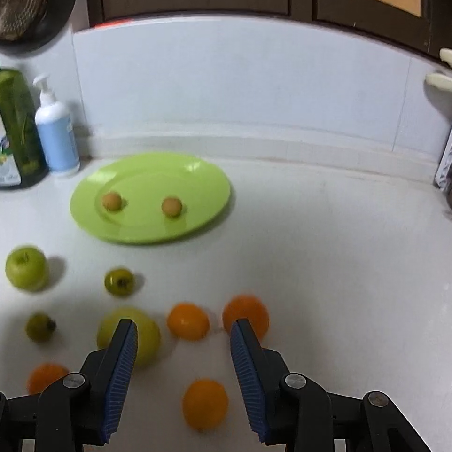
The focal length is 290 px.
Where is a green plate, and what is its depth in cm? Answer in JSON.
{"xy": [144, 180], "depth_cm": 43.6}
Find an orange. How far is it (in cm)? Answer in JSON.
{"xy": [204, 401], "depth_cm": 17.4}
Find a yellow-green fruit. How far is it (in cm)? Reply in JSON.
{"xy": [149, 337], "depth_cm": 20.5}
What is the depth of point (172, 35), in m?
0.37
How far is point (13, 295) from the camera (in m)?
0.28
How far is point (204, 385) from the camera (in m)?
0.18
